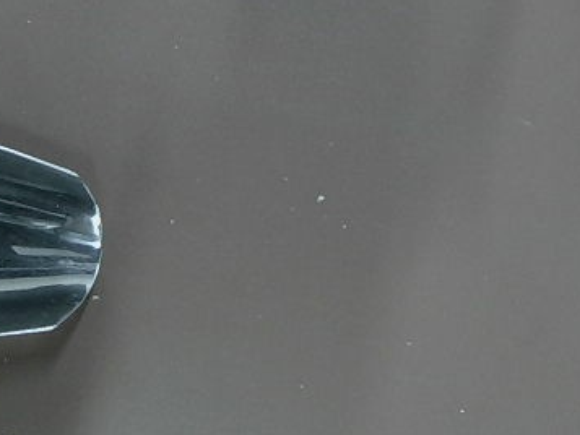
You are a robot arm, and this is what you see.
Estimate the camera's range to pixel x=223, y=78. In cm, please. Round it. 36 cm
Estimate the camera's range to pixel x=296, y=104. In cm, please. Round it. 36 cm
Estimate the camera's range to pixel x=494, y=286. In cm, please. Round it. 37 cm
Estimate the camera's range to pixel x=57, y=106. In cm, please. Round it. 35 cm
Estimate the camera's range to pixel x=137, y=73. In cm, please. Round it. 35 cm
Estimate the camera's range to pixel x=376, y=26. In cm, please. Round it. 37 cm
